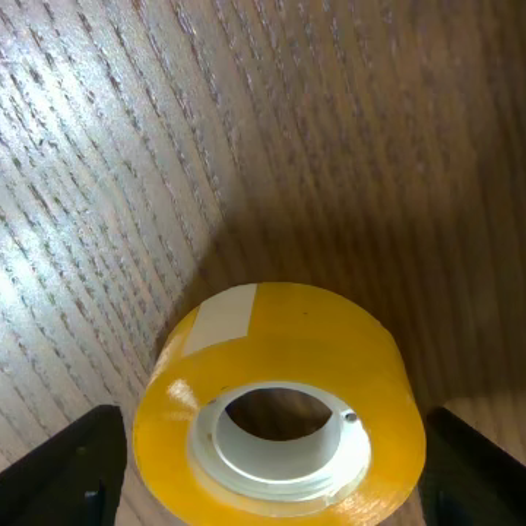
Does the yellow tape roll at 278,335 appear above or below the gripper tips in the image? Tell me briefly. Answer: The yellow tape roll at 278,335 appears above the gripper tips in the image.
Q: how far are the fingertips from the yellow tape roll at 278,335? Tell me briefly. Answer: 2.8 centimetres, roughly.
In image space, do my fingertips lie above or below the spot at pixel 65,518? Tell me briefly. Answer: In the photo, the fingertips are above the spot at pixel 65,518.
